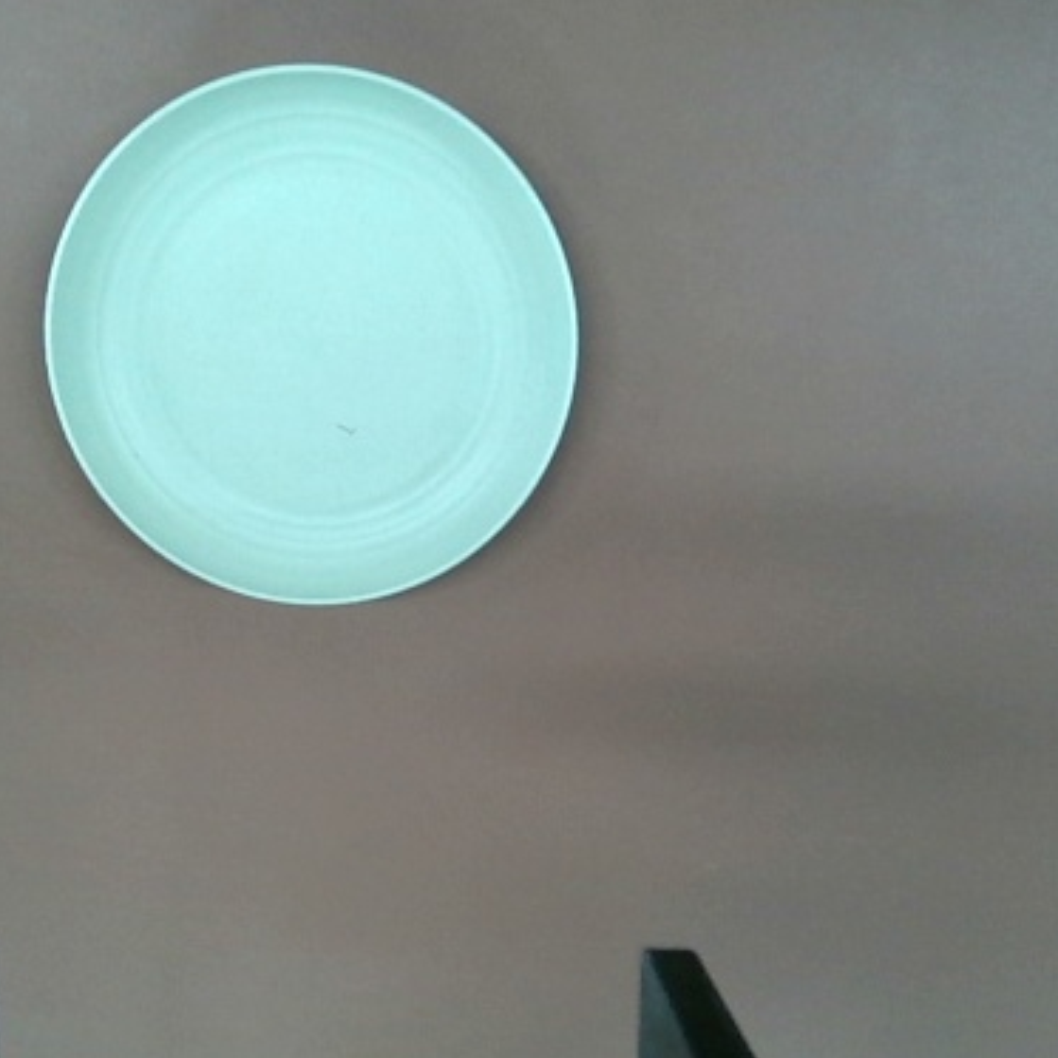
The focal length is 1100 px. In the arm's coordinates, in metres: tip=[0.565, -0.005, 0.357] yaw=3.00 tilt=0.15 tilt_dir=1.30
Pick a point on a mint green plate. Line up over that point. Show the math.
Mint green plate: at (310, 336)
Where the gripper would land: (380, 500)
Offset right in the picture ≈ -0.030 m
Offset up in the picture ≈ 0.074 m
Picture right, in the arm's axes = (cos(yaw), sin(yaw)) = (cos(3.00), sin(3.00)) = (-0.990, 0.141)
Picture up, in the arm's axes = (-sin(yaw), cos(yaw)) = (-0.141, -0.990)
Move = offset right × picture right + offset up × picture up = -0.030 × (-0.990, 0.141) + 0.074 × (-0.141, -0.990) = (0.019, -0.077) m
New position = tip + move = (0.565, -0.005) + (0.019, -0.077) = (0.584, -0.082) m
Distance to move = √(0.019² + (-0.077)²) = 0.079 m
Lined up to begin with (within 0.02 m)? 0.079 ≥ 0.02, so no
